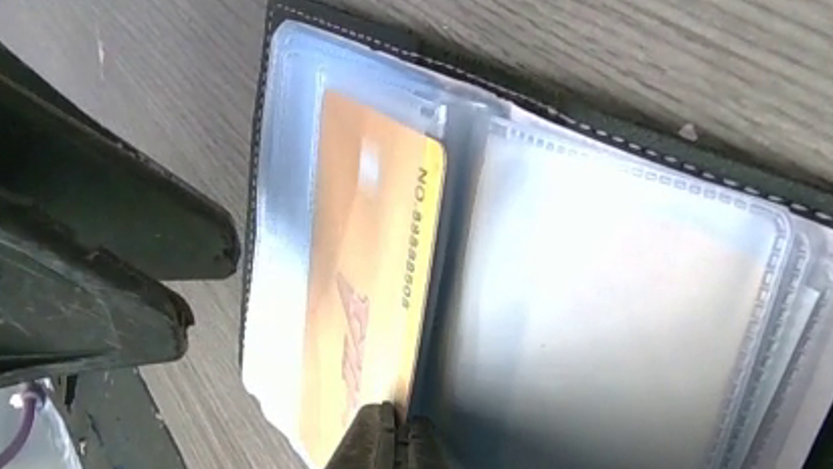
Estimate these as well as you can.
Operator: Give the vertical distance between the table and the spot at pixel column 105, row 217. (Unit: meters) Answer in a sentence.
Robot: Relative to the table, the height of the spot at pixel column 105, row 217 is 0.045 metres.
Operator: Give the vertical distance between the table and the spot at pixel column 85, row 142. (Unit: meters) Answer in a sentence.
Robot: Measured up from the table, the spot at pixel column 85, row 142 is at 0.050 metres.
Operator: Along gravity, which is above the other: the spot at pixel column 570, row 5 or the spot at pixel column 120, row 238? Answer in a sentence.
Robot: The one that's higher is the spot at pixel column 120, row 238.
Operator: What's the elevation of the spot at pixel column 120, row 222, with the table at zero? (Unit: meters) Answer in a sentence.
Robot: Relative to the table, the height of the spot at pixel column 120, row 222 is 0.043 metres.
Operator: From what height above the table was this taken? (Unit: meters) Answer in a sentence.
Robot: The lens's height over the table is 0.097 metres.
